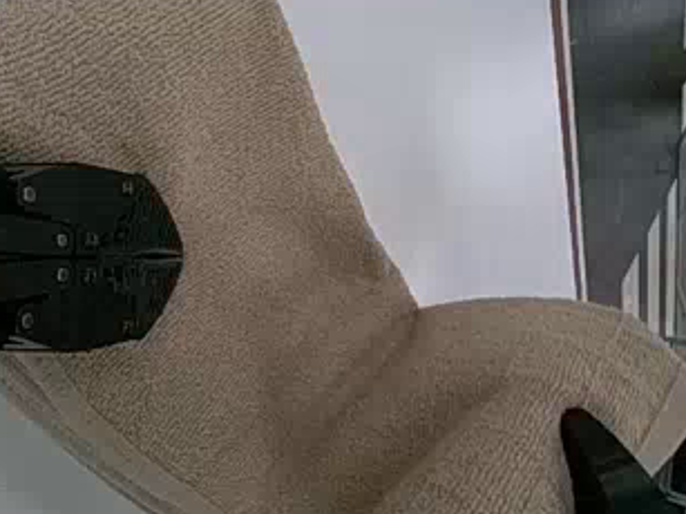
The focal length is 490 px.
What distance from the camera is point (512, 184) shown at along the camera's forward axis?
1.436 ft

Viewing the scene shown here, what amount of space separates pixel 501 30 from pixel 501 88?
0.149 ft

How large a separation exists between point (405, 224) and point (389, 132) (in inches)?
2.48

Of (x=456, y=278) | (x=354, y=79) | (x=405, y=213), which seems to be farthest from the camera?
(x=456, y=278)

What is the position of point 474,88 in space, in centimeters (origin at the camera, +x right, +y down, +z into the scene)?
(10.3, -13.1, 37.7)

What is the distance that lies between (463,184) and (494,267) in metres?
0.093

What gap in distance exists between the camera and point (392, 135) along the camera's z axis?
1.030ft

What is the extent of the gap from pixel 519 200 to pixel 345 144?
23.3 cm

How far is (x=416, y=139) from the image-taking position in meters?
0.333

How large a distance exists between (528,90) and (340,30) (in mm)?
239

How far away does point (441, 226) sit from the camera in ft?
1.200

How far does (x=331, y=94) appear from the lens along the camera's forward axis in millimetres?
272

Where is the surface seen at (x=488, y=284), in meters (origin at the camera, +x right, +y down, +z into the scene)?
(0.128, 0.025, 0.428)

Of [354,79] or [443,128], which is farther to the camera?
[443,128]

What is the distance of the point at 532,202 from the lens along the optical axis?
0.470 metres

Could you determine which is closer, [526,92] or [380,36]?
[380,36]

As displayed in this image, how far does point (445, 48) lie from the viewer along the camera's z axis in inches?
13.56

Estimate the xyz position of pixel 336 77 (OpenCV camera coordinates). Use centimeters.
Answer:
(-0.4, -10.2, 27.4)

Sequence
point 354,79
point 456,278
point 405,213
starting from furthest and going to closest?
point 456,278, point 405,213, point 354,79

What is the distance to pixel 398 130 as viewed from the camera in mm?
318

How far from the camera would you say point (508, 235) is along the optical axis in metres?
0.444

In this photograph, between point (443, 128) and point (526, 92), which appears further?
point (526, 92)
